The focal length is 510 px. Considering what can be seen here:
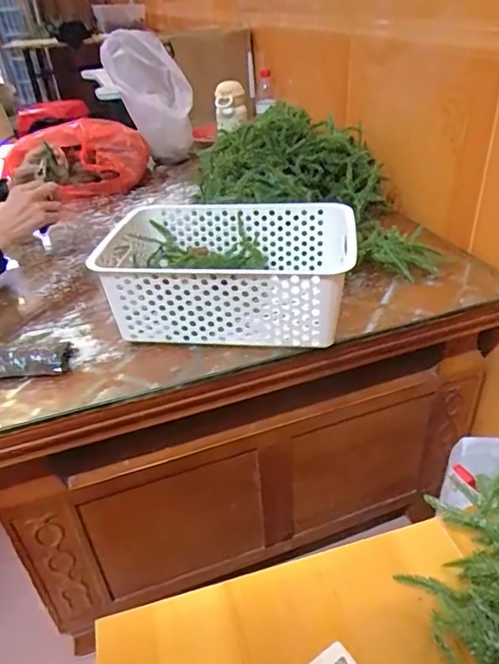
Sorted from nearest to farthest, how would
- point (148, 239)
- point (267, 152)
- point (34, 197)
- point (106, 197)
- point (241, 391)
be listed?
1. point (241, 391)
2. point (148, 239)
3. point (34, 197)
4. point (267, 152)
5. point (106, 197)

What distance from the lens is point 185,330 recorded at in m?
0.628

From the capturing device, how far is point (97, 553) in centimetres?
73.2

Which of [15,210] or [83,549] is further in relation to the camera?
[15,210]

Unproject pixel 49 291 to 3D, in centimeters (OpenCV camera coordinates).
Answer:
(-32.2, -6.5, 81.6)

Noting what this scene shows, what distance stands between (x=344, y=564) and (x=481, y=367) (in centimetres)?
51.3

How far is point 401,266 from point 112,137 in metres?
0.858

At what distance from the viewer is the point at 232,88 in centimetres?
127.9

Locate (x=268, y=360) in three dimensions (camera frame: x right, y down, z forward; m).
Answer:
(0.024, 0.034, 0.615)

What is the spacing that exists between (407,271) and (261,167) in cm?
34.5

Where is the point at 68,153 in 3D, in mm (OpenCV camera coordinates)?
(-458, -454, 1283)

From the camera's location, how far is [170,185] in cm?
123.0

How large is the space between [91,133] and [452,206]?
984 millimetres

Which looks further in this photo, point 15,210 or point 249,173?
point 249,173

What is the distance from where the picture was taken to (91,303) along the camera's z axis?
30.06 inches

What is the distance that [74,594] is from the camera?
76.0 centimetres

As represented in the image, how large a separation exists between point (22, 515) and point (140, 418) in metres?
0.211

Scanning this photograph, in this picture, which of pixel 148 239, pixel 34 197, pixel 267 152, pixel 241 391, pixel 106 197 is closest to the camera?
pixel 241 391

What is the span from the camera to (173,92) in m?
1.331

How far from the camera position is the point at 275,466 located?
76.7 cm

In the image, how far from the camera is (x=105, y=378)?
60.5cm

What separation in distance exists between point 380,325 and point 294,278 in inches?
6.90

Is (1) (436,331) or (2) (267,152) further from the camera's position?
(2) (267,152)
